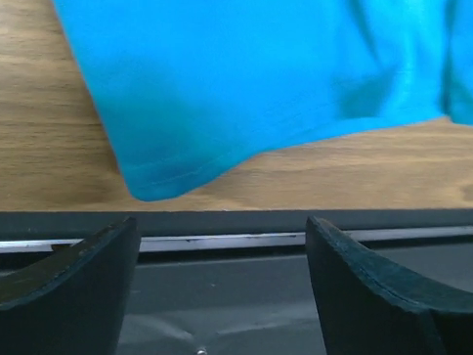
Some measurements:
What is the Euclidean distance from the gripper fingertips to the teal cloth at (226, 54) (m)?
Answer:
The gap between the jaw tips and the teal cloth is about 0.064m.
